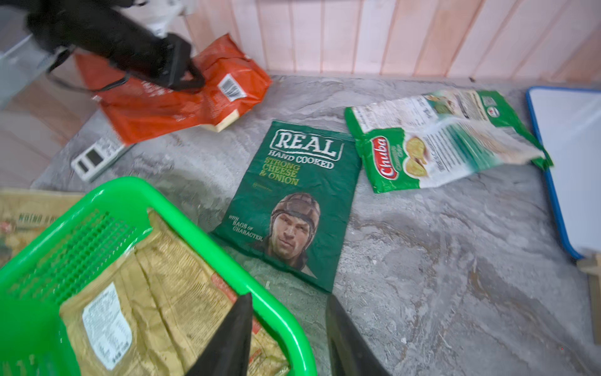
Horizontally in the photo, is the path from the dark green bag at pixel [285, 222] to the green basket at pixel [105, 223] to the right or to the left?
A. left B. right

A

The orange-red bag at pixel [147, 111] to the right of fingertips?
A. Yes B. No

B

Picture-wise, does getting the green basket at pixel [105, 223] to the orange-red bag at pixel [147, 111] require moving it down or up?
A. down B. up

B

Vertical direction only, in the image: which way is the orange-red bag at pixel [147, 111] from the dark green bag at pixel [285, 222], up or down?
A. up B. down

A

